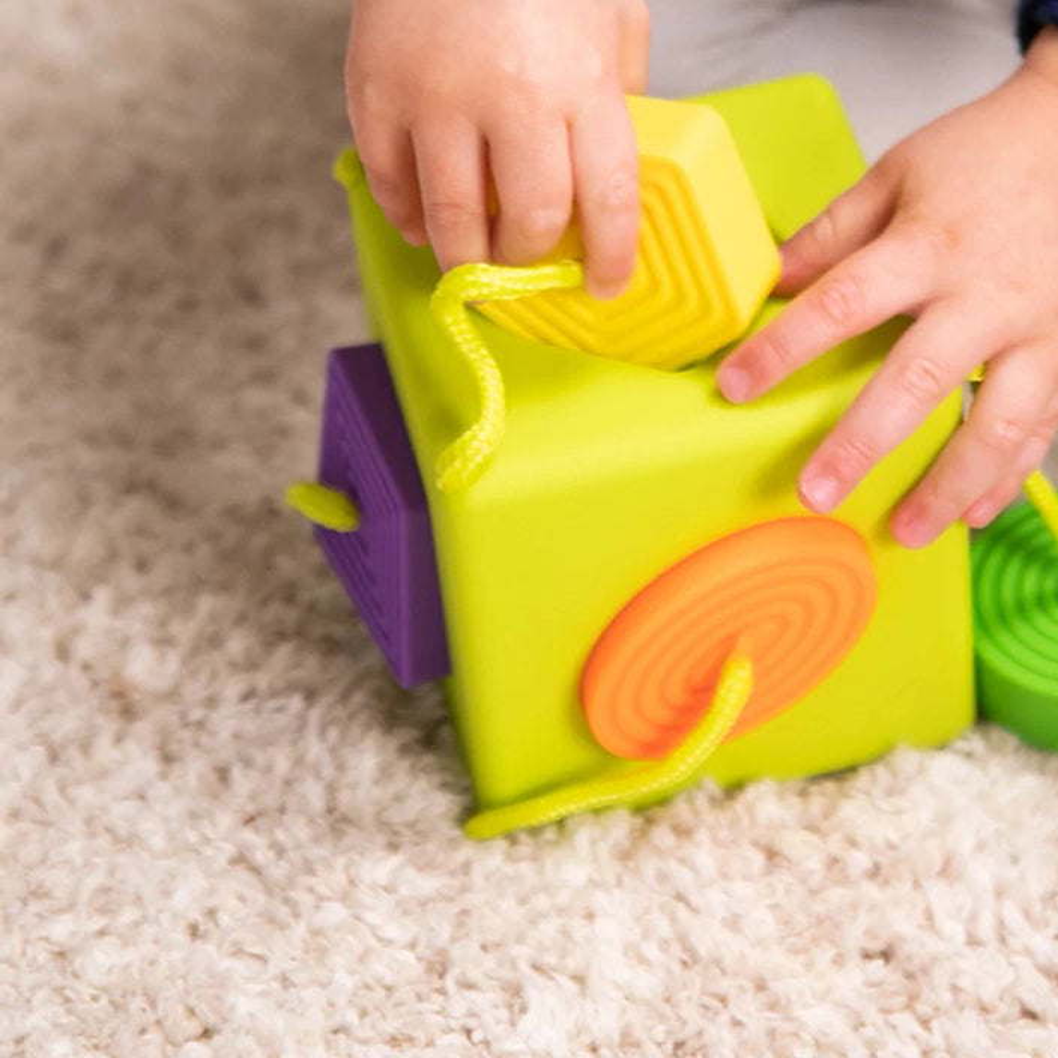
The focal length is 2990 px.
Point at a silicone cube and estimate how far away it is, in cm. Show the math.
Position in the image: (660, 505)
Edges: (347, 163), (840, 764)
Span in the image = √((840 - 347)² + (764 - 163)²) = 777 px
Actual span ≈ 16.2 cm
Depth = focal length × actual span / span in the image = 2990 × 16.2 / 777 = 62.3 cm
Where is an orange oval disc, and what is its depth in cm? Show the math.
Position in the image: (725, 615)
Edges: (586, 717), (866, 549)
Span in the image = √((866 - 586)² + (717 - 549)²) = 327 px
Actual span ≈ 6.9 cm
Depth = focal length × actual span / span in the image = 2990 × 6.9 / 327 = 63.1 cm
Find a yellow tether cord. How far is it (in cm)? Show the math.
Position in the image: (636, 777)
Edges: (471, 837), (750, 696)
Span in the image = √((750 - 471)² + (837 - 696)²) = 313 px
Actual span ≈ 6.7 cm
Depth = focal length × actual span / span in the image = 2990 × 6.7 / 313 = 64.0 cm
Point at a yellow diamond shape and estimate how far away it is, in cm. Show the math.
Position in the image: (672, 251)
Edges: (603, 353), (735, 146)
Span in the image = √((735 - 603)² + (353 - 146)²) = 246 px
Actual span ≈ 5.1 cm
Depth = focal length × actual span / span in the image = 2990 × 5.1 / 246 = 62.0 cm
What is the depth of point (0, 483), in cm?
73.5
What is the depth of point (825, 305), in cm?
61.5
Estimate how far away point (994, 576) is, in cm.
69.0
